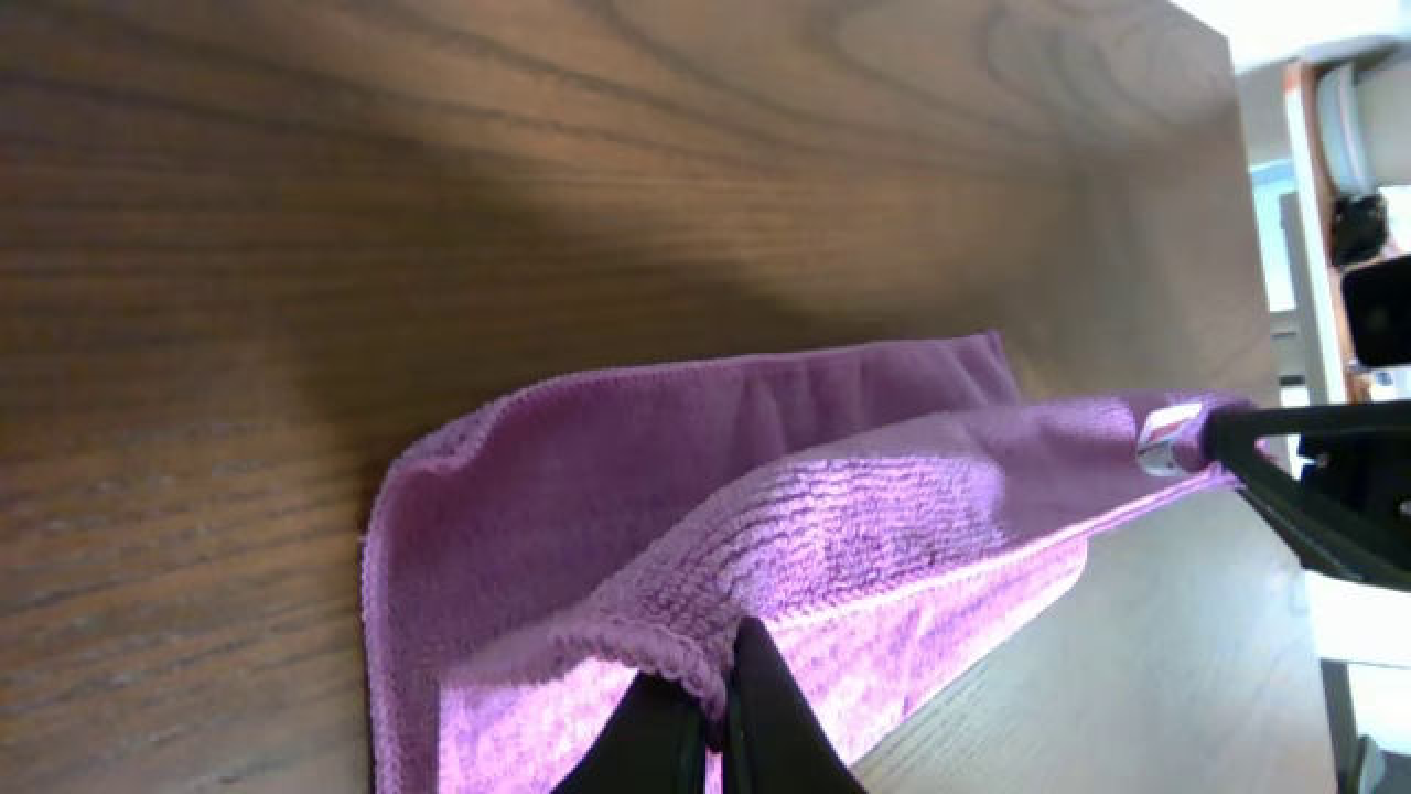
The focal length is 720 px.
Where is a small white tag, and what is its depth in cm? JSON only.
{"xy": [1169, 420], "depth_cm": 25.6}
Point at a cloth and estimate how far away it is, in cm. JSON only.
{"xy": [596, 559], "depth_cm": 18.5}
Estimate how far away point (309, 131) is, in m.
0.153
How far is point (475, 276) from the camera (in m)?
0.176
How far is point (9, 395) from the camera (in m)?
0.120
